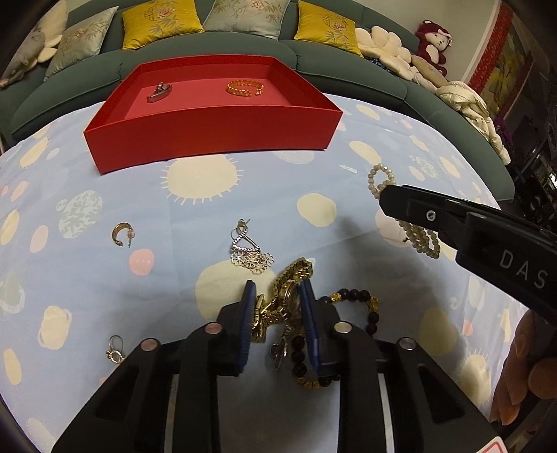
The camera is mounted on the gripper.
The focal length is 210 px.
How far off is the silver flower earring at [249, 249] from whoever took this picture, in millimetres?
142 millimetres.
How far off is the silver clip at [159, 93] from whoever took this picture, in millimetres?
225 millimetres.
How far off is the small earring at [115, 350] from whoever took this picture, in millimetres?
85 millimetres.
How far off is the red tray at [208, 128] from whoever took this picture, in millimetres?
158 millimetres.
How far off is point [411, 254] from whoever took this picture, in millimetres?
170 millimetres.
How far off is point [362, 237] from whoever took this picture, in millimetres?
167 millimetres.
